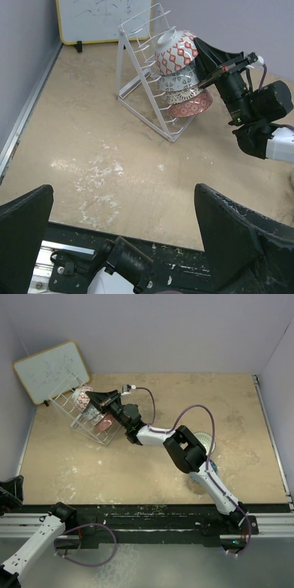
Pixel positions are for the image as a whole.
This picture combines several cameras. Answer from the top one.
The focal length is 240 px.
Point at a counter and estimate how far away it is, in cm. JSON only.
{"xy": [121, 159], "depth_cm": 58.7}
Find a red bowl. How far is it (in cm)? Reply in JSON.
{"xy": [189, 107], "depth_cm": 57.1}
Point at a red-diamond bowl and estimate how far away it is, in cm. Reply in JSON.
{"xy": [175, 49], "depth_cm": 50.1}
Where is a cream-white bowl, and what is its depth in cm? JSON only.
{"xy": [181, 82], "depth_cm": 53.7}
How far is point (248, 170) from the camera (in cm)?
67.8
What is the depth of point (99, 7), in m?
0.67
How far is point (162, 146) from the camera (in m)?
0.64
